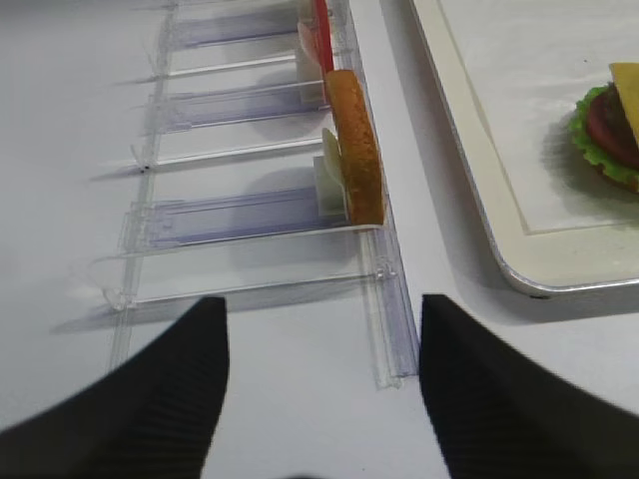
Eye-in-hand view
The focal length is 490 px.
[request] From the tips of the fingers, how far forward along the approach axis is the tomato slice at column 606, row 126? (in centimetres) Format: JSON
[reply] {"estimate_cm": 21.3}
[request] Horizontal alignment with the tomato slice at column 606, row 126 requires moving which way, left or right? Format: JSON
[reply] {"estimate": "right"}
[request] Where does the tomato slice at column 606, row 126 lie vertically with respect to the gripper's line of approach, according to the wrist camera? (in centimetres) Format: JSON Use signs: + is up.
[reply] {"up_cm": 0.8}
